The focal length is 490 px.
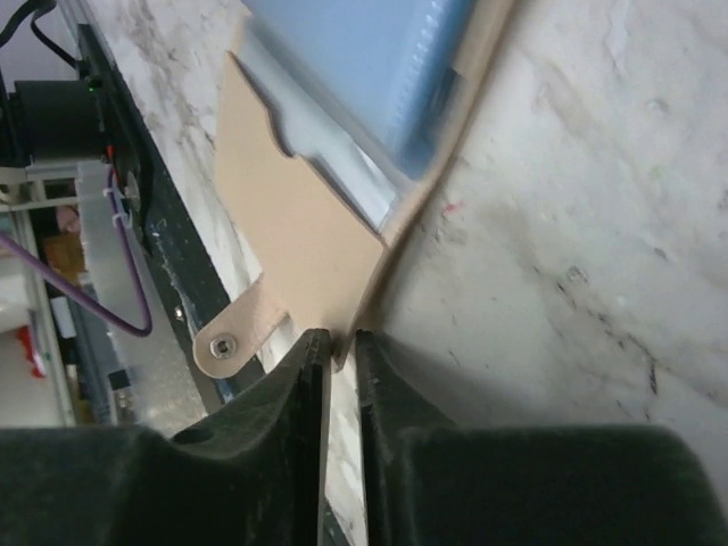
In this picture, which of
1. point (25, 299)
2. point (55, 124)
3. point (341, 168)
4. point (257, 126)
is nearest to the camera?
point (341, 168)

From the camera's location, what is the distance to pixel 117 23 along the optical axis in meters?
0.335

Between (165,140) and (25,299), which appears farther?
(25,299)

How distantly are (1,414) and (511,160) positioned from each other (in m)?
2.541

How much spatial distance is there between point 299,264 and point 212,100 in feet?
0.351

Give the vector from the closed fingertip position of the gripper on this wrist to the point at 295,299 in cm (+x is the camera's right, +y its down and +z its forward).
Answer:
(-1.6, -1.1, 1.5)

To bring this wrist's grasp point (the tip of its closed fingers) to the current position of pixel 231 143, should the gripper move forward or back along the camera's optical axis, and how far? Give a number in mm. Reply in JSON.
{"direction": "forward", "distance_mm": 30}

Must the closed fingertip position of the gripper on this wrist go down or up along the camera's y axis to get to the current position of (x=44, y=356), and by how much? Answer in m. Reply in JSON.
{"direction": "down", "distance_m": 0.337}

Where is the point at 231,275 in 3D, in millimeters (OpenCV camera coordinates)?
(-67, 1, 248)

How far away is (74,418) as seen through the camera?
199.8 cm

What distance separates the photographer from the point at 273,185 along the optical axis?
0.527 ft

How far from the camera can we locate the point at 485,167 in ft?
0.333

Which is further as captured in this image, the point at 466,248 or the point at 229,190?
the point at 229,190

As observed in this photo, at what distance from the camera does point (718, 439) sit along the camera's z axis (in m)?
0.075

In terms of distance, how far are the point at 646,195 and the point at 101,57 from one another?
446 millimetres

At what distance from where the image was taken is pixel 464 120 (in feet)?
0.337

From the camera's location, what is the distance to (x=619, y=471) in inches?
1.24

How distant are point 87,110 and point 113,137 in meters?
0.025

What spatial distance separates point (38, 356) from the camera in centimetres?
207.9

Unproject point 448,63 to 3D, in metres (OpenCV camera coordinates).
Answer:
(0.017, -0.041, 0.098)

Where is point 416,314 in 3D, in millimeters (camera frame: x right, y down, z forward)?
(14, 11, 130)

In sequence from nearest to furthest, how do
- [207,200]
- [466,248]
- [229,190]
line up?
1. [466,248]
2. [229,190]
3. [207,200]

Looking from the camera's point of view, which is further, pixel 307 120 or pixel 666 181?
pixel 307 120

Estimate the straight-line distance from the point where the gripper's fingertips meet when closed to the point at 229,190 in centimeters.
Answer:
7.9

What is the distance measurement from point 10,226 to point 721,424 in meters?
2.898

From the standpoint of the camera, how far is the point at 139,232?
400 mm
